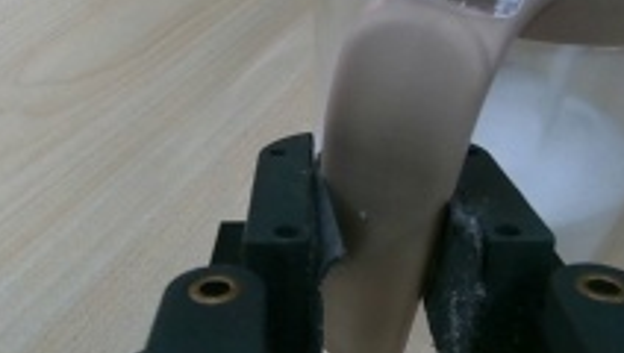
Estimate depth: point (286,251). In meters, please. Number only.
0.073
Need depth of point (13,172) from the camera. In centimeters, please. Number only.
17.2
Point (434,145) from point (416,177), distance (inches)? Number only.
0.2
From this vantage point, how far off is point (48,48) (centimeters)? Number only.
20.6
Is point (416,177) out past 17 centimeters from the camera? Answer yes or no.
no
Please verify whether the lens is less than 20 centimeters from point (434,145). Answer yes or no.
yes
